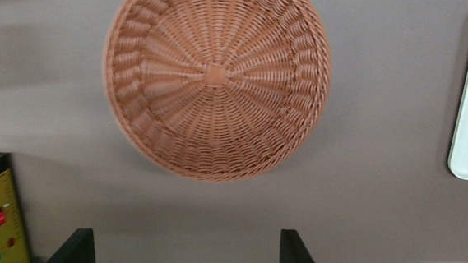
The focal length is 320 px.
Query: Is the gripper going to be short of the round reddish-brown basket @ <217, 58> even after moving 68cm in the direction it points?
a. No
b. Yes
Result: a
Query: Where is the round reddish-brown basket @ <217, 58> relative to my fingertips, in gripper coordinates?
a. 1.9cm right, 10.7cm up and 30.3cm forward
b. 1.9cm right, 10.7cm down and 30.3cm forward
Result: a
